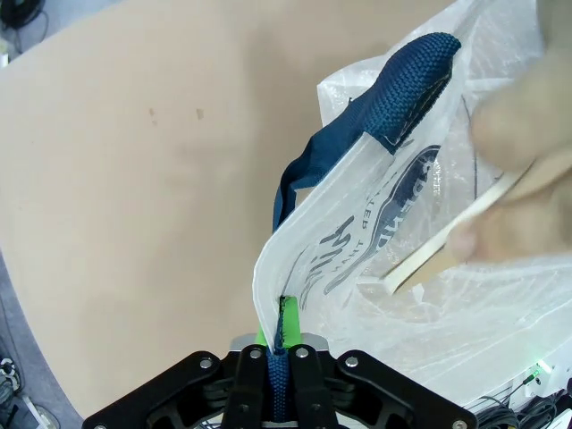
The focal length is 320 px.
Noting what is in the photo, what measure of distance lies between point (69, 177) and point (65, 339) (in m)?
0.229

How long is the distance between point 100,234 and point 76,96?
172 mm

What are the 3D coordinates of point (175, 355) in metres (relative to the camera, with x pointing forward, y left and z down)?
(0.386, 0.135, 0.175)

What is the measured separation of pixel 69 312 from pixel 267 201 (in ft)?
1.009

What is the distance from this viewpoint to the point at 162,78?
1.067 ft

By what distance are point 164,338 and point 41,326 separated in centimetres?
19.8

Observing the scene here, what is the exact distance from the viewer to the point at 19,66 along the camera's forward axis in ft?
0.978

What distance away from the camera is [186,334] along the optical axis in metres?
0.382

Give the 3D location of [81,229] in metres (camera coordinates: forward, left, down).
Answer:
(0.347, 0.241, 0.010)

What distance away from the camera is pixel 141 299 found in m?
0.369

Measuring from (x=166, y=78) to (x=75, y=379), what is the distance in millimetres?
445

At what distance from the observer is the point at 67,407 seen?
1.203 metres

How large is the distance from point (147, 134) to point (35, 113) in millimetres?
168

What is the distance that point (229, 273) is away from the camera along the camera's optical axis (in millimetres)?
372

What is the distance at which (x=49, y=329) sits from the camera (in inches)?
14.41

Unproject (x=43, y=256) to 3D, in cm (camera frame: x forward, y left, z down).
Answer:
(34.7, 31.0, 4.7)

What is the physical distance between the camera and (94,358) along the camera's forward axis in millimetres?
379

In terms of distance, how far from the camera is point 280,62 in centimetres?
33.3
